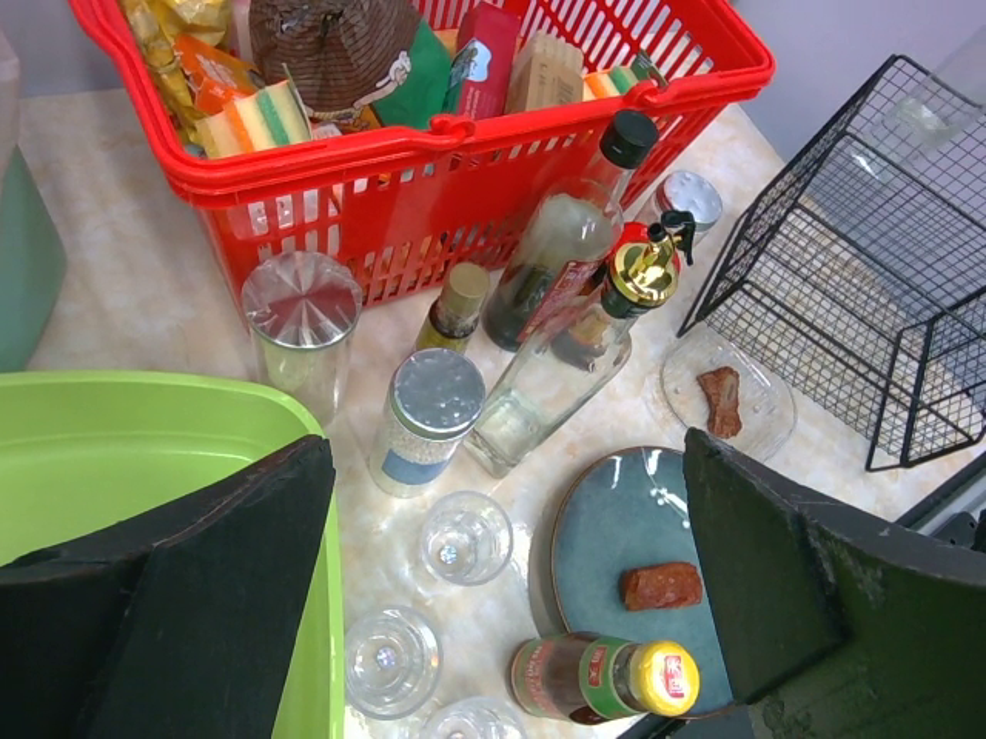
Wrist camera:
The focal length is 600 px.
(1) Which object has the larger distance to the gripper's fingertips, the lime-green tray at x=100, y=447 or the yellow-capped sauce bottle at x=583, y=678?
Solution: lime-green tray
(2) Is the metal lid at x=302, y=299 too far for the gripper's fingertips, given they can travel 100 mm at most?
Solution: Yes.
